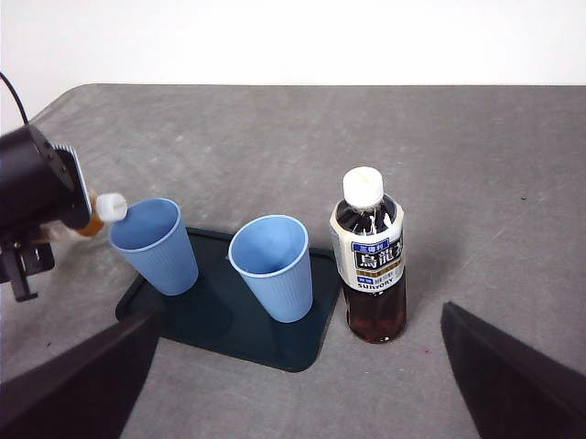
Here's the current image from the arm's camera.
Which way is the dark tea bottle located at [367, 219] from the fingertips, left or right, and how far? In m, please.
Answer:
Roughly 0.052 m right.
quick check: the tray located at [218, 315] left or right of the tool tip
Answer:
It's left for the tray.
Teleop check — nudging the hand 0.09 m forward, would it still be short of the dark tea bottle? True or false?
Answer:
true
